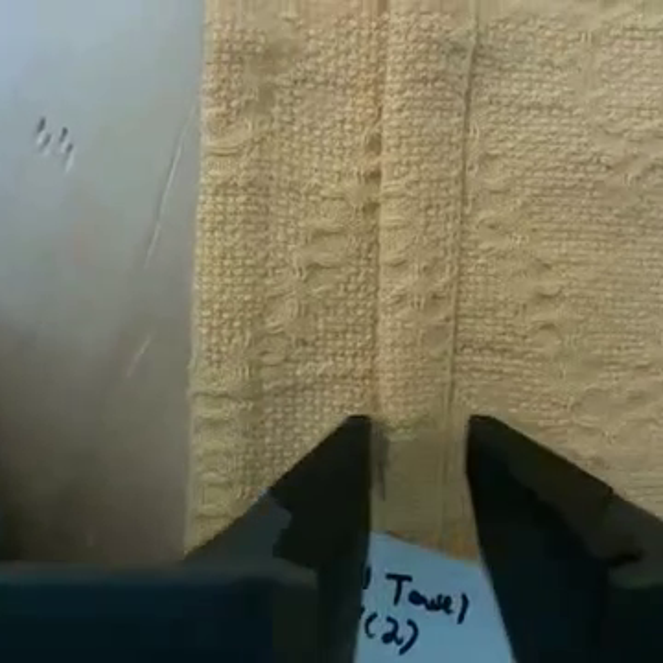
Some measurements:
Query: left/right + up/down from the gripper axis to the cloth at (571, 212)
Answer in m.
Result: 0.026 m right; 0.040 m up
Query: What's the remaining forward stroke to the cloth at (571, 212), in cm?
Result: 0.9 cm
